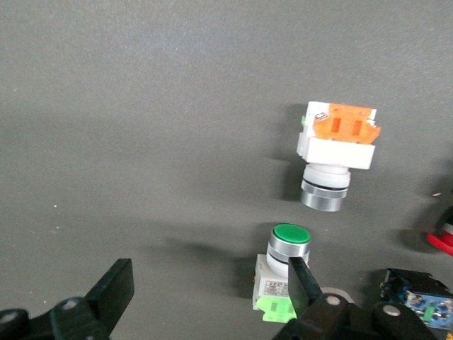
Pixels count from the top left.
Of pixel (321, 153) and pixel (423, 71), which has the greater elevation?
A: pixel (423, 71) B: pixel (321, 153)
B
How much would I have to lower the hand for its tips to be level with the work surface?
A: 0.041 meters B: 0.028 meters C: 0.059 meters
A
